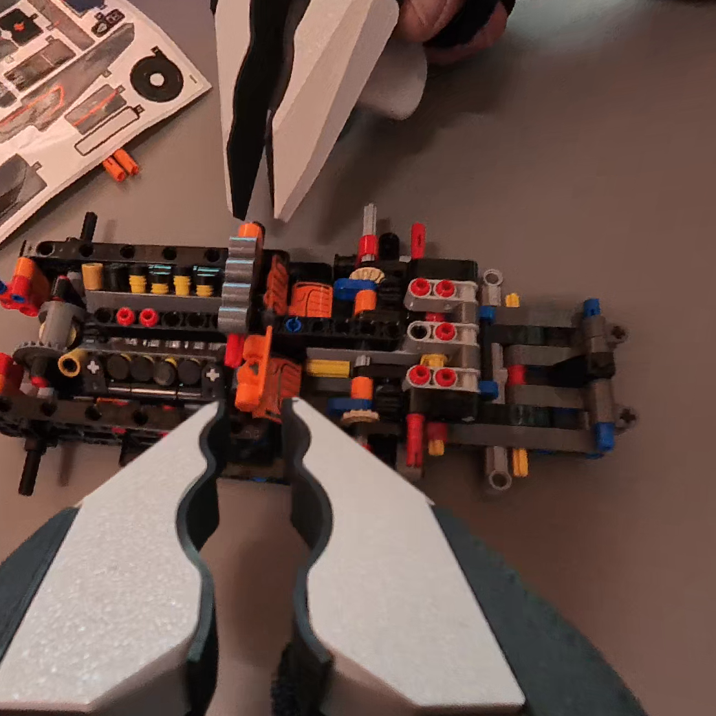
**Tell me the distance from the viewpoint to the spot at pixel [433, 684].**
2.4 in.

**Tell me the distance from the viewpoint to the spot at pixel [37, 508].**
6.6 in.

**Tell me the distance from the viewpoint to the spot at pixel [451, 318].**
7.4 in.

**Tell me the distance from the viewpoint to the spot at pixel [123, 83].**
9.8 in.

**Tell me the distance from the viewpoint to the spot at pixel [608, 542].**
7.5 in.

